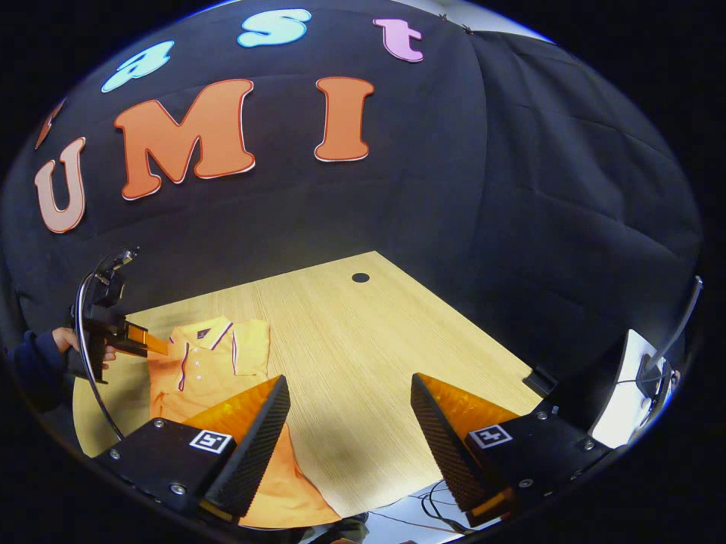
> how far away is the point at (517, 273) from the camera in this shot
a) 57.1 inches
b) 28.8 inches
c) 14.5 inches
b
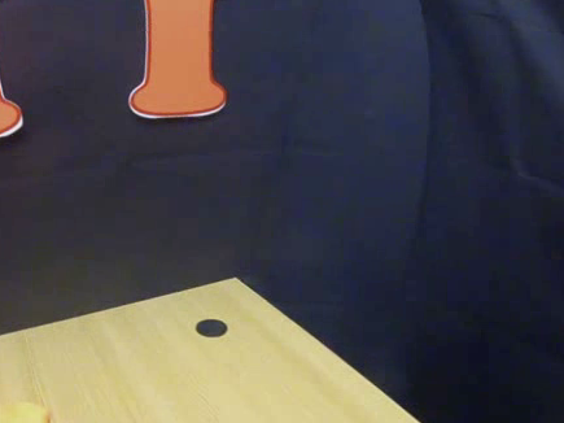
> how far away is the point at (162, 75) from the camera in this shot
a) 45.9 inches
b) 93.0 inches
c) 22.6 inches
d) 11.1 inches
c
